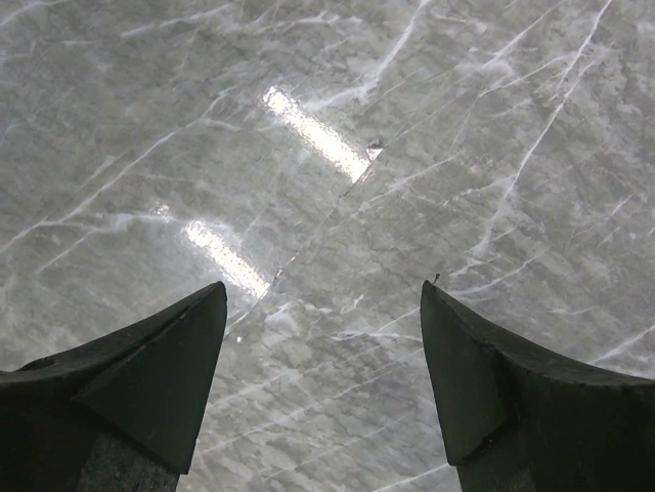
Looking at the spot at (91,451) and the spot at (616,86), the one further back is the spot at (616,86).
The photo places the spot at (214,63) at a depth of 27.6cm.
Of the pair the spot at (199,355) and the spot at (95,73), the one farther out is the spot at (95,73).
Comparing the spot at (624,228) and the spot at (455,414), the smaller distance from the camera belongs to the spot at (455,414).
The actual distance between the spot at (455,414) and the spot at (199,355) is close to 7.5cm.
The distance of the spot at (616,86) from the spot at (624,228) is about 8.8cm.
